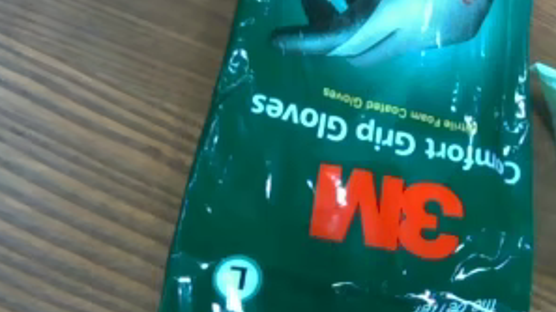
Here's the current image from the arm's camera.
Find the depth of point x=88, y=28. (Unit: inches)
9.4 in

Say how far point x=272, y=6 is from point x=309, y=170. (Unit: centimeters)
6.7 cm

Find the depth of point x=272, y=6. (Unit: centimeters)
24.2 cm

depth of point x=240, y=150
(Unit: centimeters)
22.4 cm

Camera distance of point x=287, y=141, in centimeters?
22.7 cm

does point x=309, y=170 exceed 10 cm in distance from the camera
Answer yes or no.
Yes

